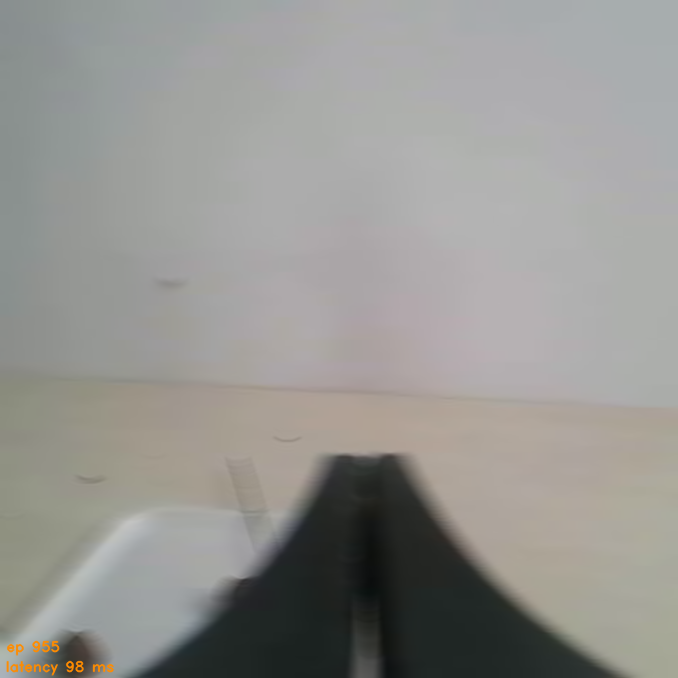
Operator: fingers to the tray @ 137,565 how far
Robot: Around 40.5 cm, I'd say.
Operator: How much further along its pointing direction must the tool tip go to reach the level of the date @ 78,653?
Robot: Roughly 19.7 cm ahead of the tips.
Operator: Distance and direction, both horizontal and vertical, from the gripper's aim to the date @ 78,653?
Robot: It needs 15.4 cm left and 23.5 cm down.
